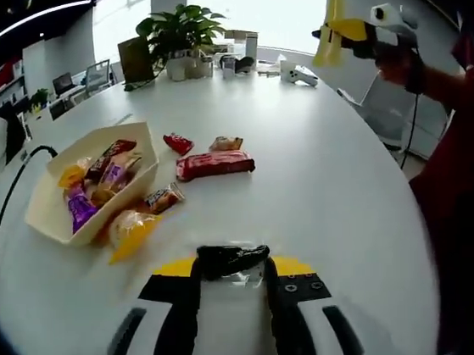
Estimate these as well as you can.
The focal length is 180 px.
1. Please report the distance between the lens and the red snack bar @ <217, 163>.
around 18.9 centimetres
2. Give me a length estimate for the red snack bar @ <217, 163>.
around 8.2 centimetres
